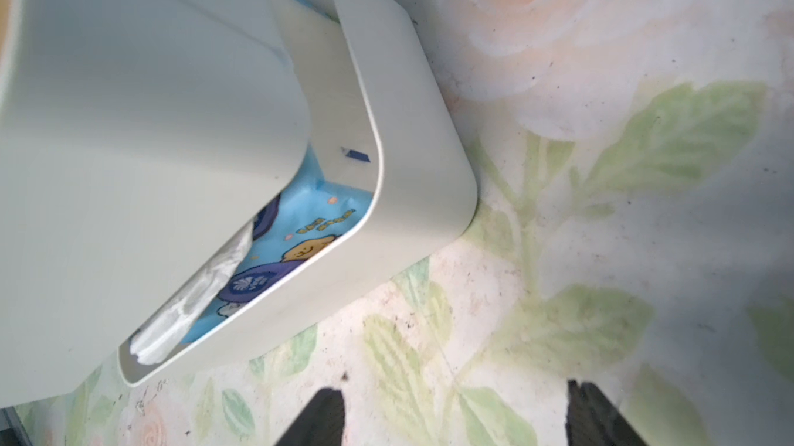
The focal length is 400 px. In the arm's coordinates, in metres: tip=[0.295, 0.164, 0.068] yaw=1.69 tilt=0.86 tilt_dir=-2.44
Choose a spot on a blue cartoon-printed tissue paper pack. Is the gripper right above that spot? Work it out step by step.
Blue cartoon-printed tissue paper pack: pixel (304, 231)
Where the gripper would land: (535, 357)
Error right in the picture ≈ -0.059 m
Error up in the picture ≈ 0.040 m
Picture right, in the arm's axes = (cos(yaw), sin(yaw)) = (cos(1.69), sin(1.69)) = (-0.119, 0.993)
Picture up, in the arm's axes = (-sin(yaw), cos(yaw)) = (-0.993, -0.119)
Move = error right × picture right + error up × picture up = -0.059 × (-0.119, 0.993) + 0.040 × (-0.993, -0.119) = (-0.033, -0.063) m
New position = tip + move = (0.295, 0.164) + (-0.033, -0.063) = (0.262, 0.101) m
Distance to move = √((-0.033)² + (-0.063)²) = 0.071 m
Lined up (within 0.02 m)? 0.071 ≥ 0.02, so no
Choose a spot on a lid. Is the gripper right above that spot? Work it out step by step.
Lid: pixel (120, 85)
Where the gripper would land: (535, 357)
Error right in the picture ≈ -0.030 m
Error up in the picture ≈ 0.058 m
Picture right, in the arm's axes = (cos(yaw), sin(yaw)) = (cos(1.69), sin(1.69)) = (-0.119, 0.993)
Picture up, in the arm's axes = (-sin(yaw), cos(yaw)) = (-0.993, -0.119)
Move = error right × picture right + error up × picture up = -0.030 × (-0.119, 0.993) + 0.058 × (-0.993, -0.119) = (-0.054, -0.037) m
New position = tip + move = (0.295, 0.164) + (-0.054, -0.037) = (0.241, 0.127) m
Distance to move = √((-0.054)² + (-0.037)²) = 0.065 m
Lined up (within 0.02 m)? 0.065 ≥ 0.02, so no
